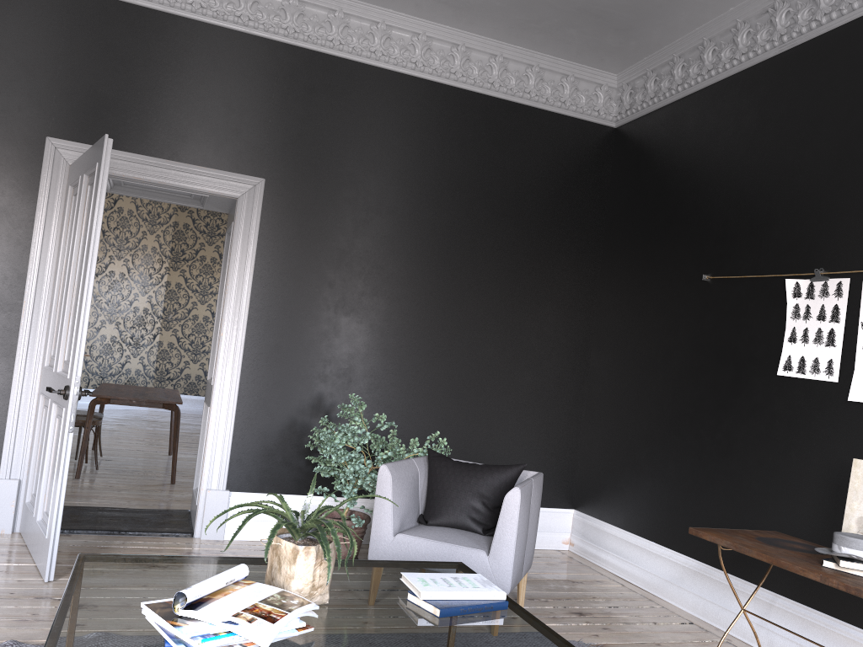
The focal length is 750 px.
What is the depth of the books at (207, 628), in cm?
197.9
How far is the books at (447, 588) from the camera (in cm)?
257.1
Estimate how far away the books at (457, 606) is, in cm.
250.7
